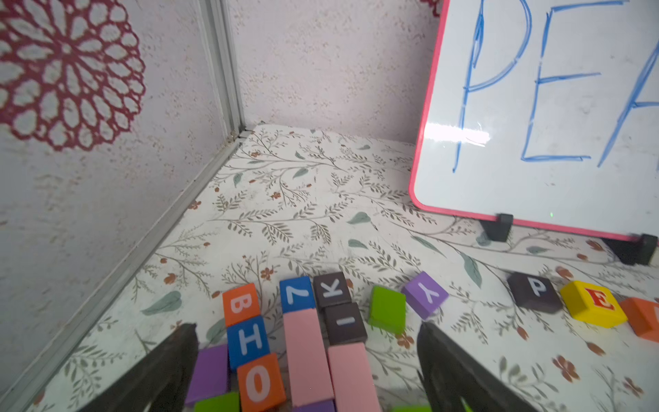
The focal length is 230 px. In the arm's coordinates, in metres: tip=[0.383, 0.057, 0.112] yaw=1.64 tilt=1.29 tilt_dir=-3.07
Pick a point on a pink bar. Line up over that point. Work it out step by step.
Pink bar: at (310, 378)
Where the gripper would land: (313, 390)
Gap right in the image: about -0.003 m
Gap up in the image: about 0.006 m
Image right, in the arm's axes = (cos(yaw), sin(yaw)) = (cos(1.64), sin(1.64)) = (-0.069, 0.998)
Image up, in the arm's axes = (-sin(yaw), cos(yaw)) = (-0.998, -0.069)
Move = gap right * image right + gap up * image up = -0.003 * (-0.069, 0.998) + 0.006 * (-0.998, -0.069) = (-0.006, -0.003) m
Target = tip + move = (0.383, 0.057) + (-0.006, -0.003) = (0.377, 0.054) m
Length of the move = sqrt((-0.006)^2 + (-0.003)^2) = 0.007 m
Lined up already (within 0.02 m)? 0.007 < 0.02, so yes
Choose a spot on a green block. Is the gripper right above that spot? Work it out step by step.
Green block: at (388, 301)
Where the gripper would land: (313, 390)
Gap right in the image: about 0.067 m
Gap up in the image: about 0.061 m
Image right, in the arm's axes = (cos(yaw), sin(yaw)) = (cos(1.64), sin(1.64)) = (-0.069, 0.998)
Image up, in the arm's axes = (-sin(yaw), cos(yaw)) = (-0.998, -0.069)
Move = gap right * image right + gap up * image up = 0.067 * (-0.069, 0.998) + 0.061 * (-0.998, -0.069) = (-0.066, 0.063) m
Target = tip + move = (0.383, 0.057) + (-0.066, 0.063) = (0.317, 0.120) m
Length of the move = sqrt((-0.066)^2 + 0.063^2) = 0.091 m
Lined up (within 0.02 m)? 0.091 >= 0.02, so no
